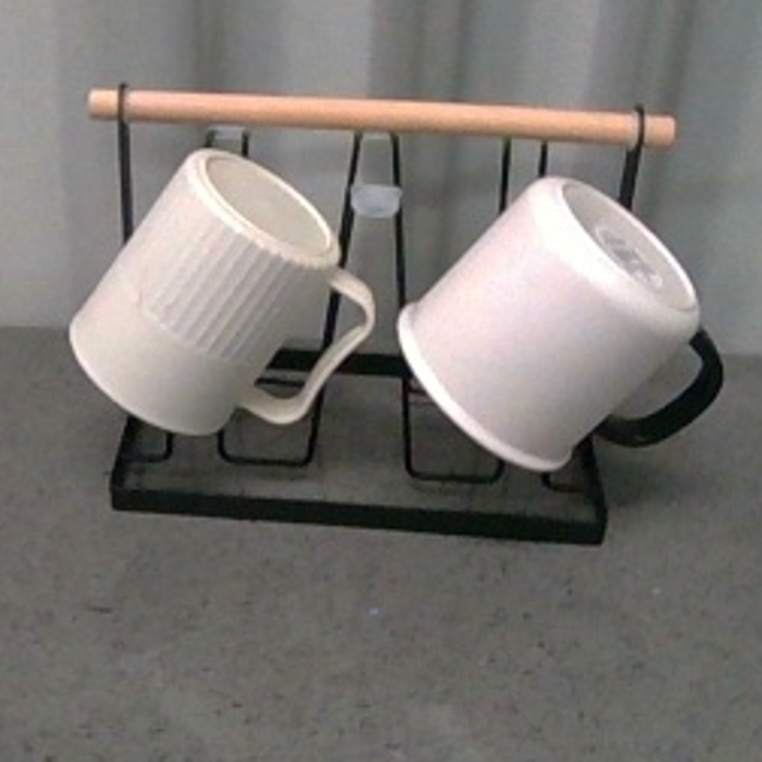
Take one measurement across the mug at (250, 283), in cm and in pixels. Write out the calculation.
Real span ≈ 11.6 cm
Endpoints: (152, 425), (308, 202)
Span in the image = √((308 − 152)² + (425 − 202)²) = 272 px
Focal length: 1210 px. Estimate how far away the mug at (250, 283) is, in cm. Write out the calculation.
Depth = focal length × real span / span in the image = 1210 × 11.6 / 272 = 51.6 cm
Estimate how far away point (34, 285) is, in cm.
69.6
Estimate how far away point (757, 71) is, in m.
0.627
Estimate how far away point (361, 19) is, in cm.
60.3
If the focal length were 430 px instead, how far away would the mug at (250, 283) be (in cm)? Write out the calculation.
Depth = focal length × real span / span in the image = 430 × 11.6 / 272 = 18.3 cm
